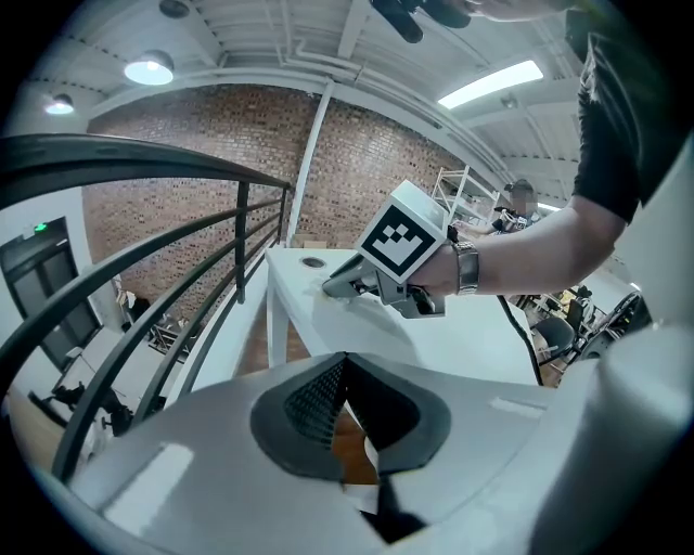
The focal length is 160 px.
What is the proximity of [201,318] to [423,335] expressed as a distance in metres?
0.754

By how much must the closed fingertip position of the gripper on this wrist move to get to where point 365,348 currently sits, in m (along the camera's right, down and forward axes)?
(0.016, 0.038, 0.080)

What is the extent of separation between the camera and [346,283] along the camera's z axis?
22.2 centimetres

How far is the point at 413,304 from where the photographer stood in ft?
0.664

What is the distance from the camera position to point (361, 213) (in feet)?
8.204

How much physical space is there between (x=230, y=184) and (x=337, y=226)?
1742mm

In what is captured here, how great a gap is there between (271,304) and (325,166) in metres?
2.362

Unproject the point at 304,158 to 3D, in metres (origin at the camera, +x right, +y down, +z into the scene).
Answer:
(-0.557, -1.540, 1.886)

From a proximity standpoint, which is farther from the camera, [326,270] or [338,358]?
[326,270]

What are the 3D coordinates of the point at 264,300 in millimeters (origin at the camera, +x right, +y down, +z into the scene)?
(-655, 211, 1224)

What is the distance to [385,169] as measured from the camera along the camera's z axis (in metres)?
2.248

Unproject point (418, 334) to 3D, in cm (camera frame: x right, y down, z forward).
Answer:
(11.3, 9.4, 23.7)

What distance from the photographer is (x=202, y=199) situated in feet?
6.202

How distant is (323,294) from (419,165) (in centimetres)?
298.8

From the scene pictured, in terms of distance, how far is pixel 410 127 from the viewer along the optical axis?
6.402 feet

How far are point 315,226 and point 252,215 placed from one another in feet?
3.200

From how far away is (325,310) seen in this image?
237 mm

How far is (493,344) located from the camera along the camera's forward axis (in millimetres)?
250

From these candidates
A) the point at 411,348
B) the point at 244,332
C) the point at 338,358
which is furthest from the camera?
the point at 244,332

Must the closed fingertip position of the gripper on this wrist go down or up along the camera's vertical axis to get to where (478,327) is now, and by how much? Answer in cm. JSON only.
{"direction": "down", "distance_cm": 6.5}

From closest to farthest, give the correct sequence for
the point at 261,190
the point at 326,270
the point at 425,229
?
the point at 425,229, the point at 326,270, the point at 261,190

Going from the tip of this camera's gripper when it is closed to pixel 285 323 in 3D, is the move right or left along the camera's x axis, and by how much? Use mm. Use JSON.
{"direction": "left", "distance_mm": 168}

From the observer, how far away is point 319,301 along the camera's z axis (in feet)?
0.821

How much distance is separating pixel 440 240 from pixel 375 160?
266.8 cm

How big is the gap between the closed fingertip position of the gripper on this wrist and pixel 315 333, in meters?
0.097

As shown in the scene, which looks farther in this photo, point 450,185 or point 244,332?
point 450,185
